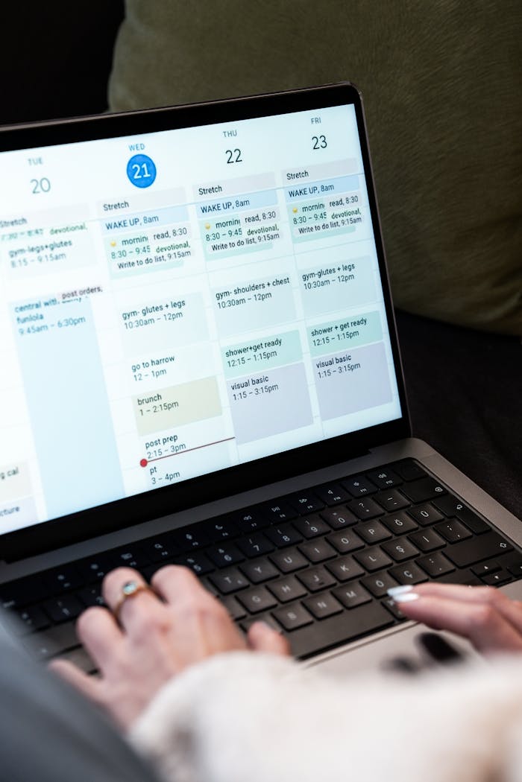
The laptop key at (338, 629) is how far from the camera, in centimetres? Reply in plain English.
Looking through the camera, the laptop key at (338, 629) is about 64.6 centimeters away.

